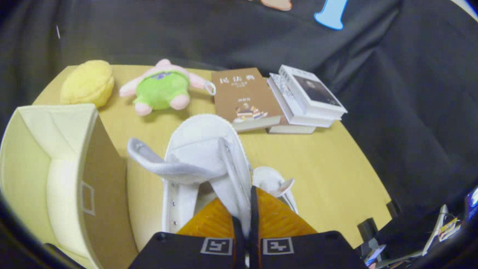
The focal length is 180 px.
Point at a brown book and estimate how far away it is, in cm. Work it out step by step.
Location: (246, 103)
Endpoints: (215, 103), (273, 95)
Apparent span = √((273 - 215)² + (103 - 95)²) = 59 px
Physical span ≈ 16.8 cm
Distance from the camera = focal length · physical span / apparent span = 180 · 16.8 / 59 = 51.3 cm
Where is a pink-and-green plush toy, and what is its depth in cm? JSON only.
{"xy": [160, 87], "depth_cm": 37.8}
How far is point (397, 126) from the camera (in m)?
0.733
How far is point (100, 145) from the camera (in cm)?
17.8
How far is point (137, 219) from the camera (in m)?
0.221
